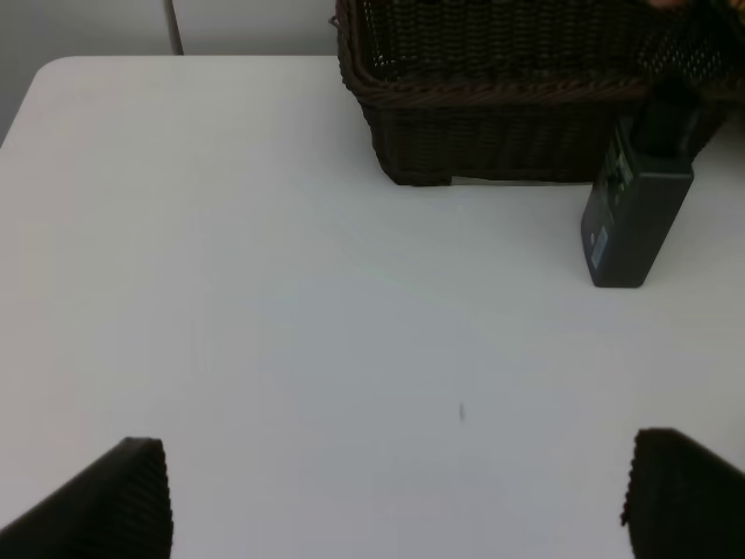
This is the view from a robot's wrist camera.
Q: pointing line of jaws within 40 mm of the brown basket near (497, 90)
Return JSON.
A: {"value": false}
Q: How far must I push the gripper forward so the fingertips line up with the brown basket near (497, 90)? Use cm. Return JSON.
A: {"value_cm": 36.6}
